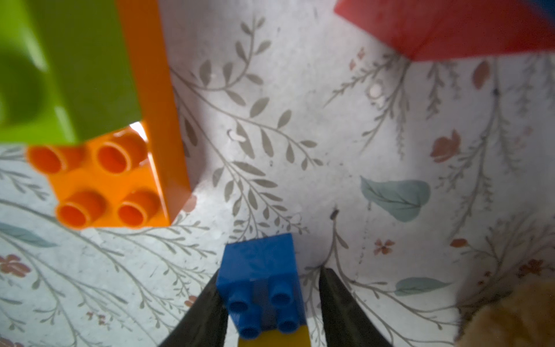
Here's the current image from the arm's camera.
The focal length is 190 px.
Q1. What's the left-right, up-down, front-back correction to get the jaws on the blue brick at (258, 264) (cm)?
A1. It's 0.7 cm left, 2.2 cm up and 1.0 cm back.

